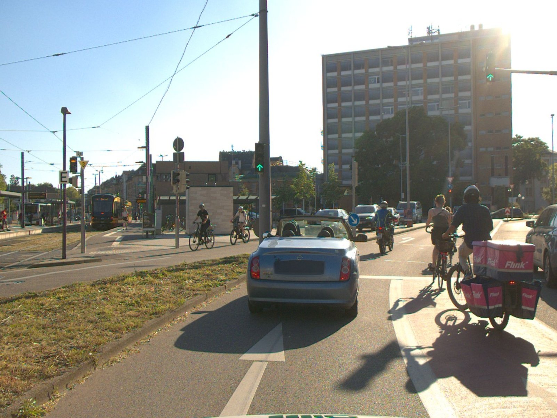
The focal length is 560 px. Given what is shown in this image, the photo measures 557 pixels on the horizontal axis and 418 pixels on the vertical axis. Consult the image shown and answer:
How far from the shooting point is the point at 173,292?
9.57 m

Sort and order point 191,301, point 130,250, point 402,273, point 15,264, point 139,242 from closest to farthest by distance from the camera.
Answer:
point 191,301 < point 402,273 < point 15,264 < point 130,250 < point 139,242

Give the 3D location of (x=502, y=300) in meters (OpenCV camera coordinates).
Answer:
(2.79, 1.09, 6.99)

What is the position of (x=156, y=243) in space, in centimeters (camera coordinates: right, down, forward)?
(-571, 154, 2629)

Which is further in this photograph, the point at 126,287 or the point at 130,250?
the point at 130,250

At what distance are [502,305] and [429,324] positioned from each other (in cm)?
104

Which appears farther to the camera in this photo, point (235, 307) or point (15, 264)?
point (15, 264)

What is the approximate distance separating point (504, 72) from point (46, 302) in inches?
559

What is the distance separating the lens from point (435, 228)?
11.2 meters

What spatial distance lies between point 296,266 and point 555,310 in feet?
14.1

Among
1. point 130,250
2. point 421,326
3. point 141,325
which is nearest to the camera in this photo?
point 141,325

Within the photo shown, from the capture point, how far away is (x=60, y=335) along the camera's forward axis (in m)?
6.27

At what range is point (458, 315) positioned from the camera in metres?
8.30

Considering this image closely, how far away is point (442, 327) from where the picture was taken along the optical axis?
7442 millimetres

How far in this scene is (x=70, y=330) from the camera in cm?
647

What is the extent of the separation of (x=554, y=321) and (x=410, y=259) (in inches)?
361

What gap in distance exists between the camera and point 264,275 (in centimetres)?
779

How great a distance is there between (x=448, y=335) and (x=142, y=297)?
4656 mm

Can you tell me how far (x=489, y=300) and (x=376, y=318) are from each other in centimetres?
166

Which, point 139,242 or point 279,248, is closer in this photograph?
point 279,248

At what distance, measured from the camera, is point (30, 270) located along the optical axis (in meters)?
15.8

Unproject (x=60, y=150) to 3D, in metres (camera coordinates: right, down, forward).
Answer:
(-6.92, -1.77, 17.89)

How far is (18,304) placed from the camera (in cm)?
805
